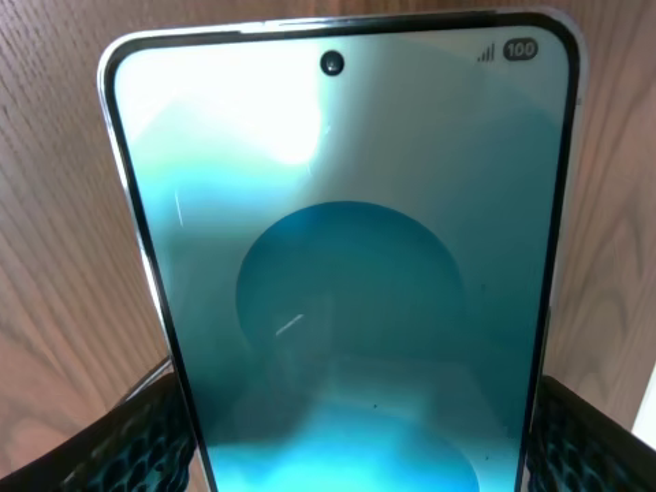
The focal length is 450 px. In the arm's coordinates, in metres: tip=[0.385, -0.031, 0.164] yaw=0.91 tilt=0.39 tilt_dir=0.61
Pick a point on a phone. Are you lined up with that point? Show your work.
Phone: at (342, 148)
Spot straight below the gripper: (349, 403)
Offset right in the image ≈ 0.001 m
Offset up in the image ≈ 0.056 m
Image right, in the arm's axes = (cos(yaw), sin(yaw)) = (cos(0.91), sin(0.91)) = (0.614, 0.790)
Image up, in the arm's axes = (-sin(yaw), cos(yaw)) = (-0.790, 0.614)
Move = offset right × image right + offset up × image up = 0.001 × (0.614, 0.790) + 0.056 × (-0.790, 0.614) = (-0.044, 0.035) m
Goal = tip + move = (0.385, -0.031) + (-0.044, 0.035) = (0.341, 0.004) m
Length of the move = √((-0.044)² + 0.035²) = 0.056 m
Lined up (within 0.02 m)? 0.056 ≥ 0.02, so no
